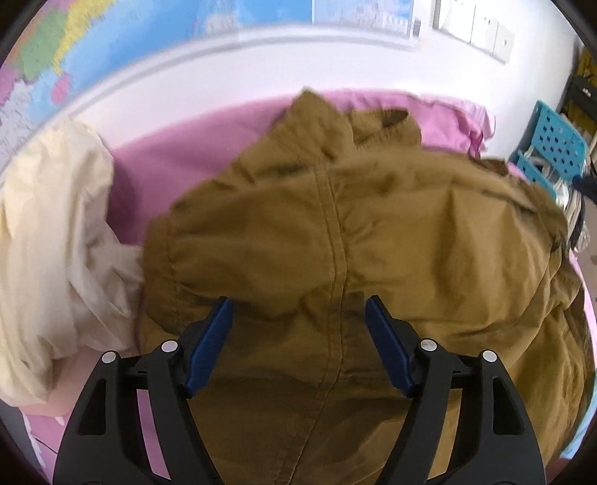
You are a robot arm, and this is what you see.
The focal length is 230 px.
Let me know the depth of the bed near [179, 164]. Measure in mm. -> Around 207 mm.
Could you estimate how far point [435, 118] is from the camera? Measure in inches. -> 9.9 in.
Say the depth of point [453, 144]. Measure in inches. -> 11.1 in from the camera.
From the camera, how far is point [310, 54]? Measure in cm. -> Close to 17.1 cm.
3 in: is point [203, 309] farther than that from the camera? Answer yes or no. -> yes
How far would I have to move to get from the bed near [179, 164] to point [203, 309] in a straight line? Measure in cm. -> 16.5 cm or so.
